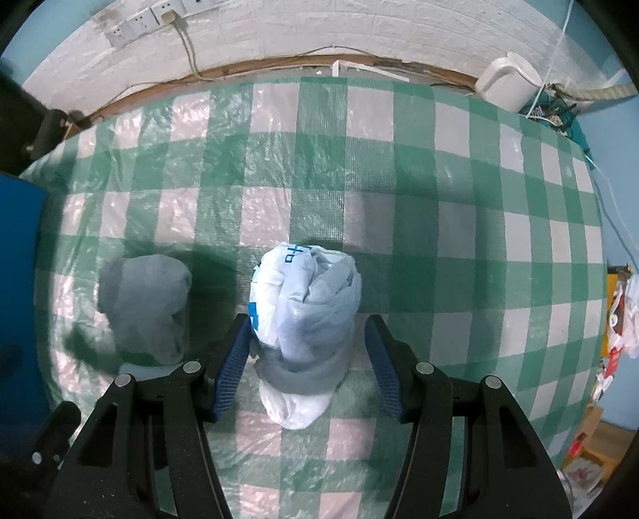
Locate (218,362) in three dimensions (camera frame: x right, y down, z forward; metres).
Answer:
(-0.032, 0.037, 0.078)

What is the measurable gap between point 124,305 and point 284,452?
13.0 centimetres

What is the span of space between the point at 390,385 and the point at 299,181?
11.3 cm

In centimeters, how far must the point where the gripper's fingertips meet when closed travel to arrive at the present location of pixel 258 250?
5.1

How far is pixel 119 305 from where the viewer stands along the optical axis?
8.8 cm

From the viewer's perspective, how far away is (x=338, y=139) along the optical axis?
0.13 meters

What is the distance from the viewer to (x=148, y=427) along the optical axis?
5.4 cm

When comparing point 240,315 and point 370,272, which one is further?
point 370,272

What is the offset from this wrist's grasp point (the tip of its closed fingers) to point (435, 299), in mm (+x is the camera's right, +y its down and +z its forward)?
(74, -12, 3)

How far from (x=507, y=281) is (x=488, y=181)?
71mm

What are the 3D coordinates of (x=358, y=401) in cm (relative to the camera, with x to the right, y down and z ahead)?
(3.0, 8.6, 12.8)

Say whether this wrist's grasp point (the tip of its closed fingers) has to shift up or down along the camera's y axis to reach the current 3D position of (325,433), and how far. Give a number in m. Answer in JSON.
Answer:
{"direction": "down", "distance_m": 0.073}

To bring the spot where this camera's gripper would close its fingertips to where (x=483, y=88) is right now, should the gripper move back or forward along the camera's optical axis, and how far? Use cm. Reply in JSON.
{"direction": "forward", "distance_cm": 26.5}

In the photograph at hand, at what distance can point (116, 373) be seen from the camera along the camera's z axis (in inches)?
4.94

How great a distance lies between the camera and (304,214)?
0.14 m

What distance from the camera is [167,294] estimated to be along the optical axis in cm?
9.6

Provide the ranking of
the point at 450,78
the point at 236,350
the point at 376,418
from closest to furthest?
the point at 236,350
the point at 376,418
the point at 450,78

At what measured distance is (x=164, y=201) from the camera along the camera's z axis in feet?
0.45

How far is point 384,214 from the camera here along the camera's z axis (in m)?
0.14

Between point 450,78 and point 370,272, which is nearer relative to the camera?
point 370,272

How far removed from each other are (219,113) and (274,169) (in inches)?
2.19

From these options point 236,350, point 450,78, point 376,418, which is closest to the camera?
point 236,350

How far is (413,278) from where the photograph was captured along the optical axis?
134 mm

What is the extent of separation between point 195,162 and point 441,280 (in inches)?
6.64

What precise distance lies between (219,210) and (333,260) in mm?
77

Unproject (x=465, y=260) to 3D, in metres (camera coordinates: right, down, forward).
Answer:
(0.099, 0.001, 0.133)
